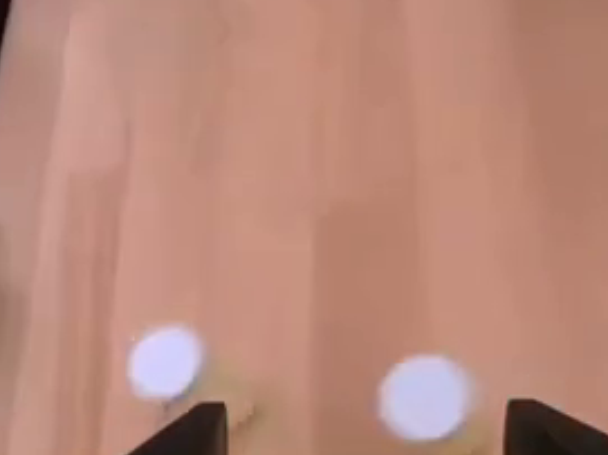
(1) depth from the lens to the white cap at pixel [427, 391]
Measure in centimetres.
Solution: 21.7 centimetres.
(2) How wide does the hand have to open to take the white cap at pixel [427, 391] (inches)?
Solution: 1.1 inches.
